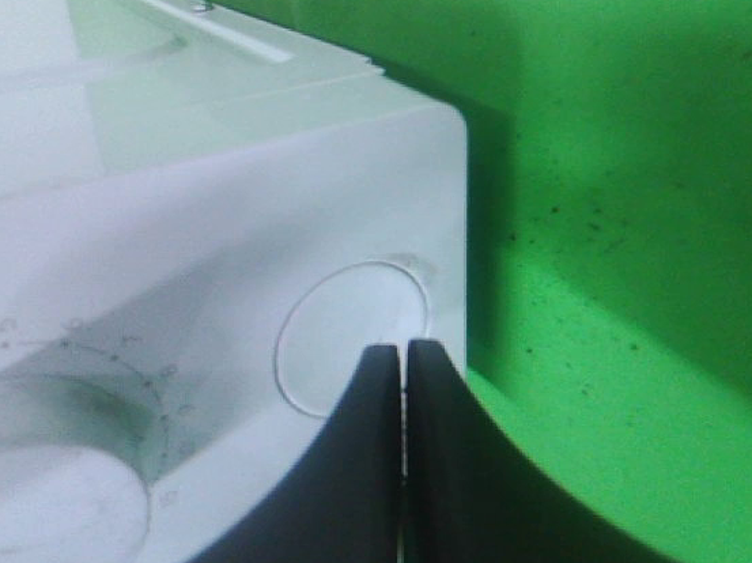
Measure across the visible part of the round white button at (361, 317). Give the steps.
Physical size ≈ 3.3 cm
Opposite edges: (278, 386), (412, 276)
Size in pixels = √((412 − 278)² + (386 − 276)²) = 173 px
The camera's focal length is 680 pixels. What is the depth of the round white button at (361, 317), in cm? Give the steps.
Depth = focal length × physical size / size in pixels = 680 × 3.3 / 173 = 13.0 cm
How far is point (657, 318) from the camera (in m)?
0.126
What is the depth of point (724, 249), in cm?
11.0
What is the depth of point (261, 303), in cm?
12.0
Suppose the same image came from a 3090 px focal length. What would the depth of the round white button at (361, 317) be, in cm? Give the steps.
Depth = focal length × physical size / size in pixels = 3090 × 3.3 / 173 = 58.9 cm
